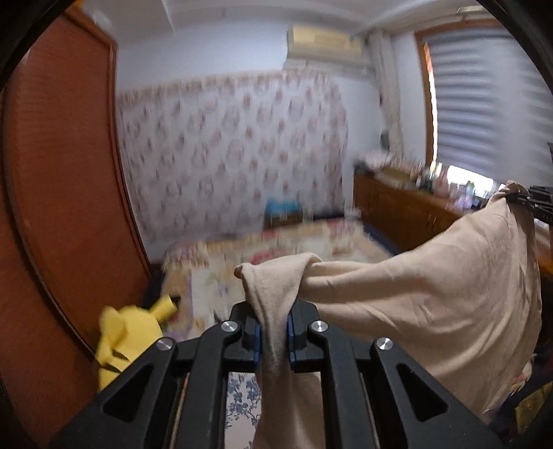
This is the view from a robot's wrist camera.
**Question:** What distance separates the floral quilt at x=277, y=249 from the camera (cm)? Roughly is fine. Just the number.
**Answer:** 133

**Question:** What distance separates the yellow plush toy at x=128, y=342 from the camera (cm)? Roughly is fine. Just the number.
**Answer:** 47

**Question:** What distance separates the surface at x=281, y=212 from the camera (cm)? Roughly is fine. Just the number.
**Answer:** 202

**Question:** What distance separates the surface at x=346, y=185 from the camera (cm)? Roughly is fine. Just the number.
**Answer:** 227

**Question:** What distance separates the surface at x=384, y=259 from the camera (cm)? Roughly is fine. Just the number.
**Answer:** 112

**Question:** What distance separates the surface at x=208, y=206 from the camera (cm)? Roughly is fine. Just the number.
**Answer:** 197

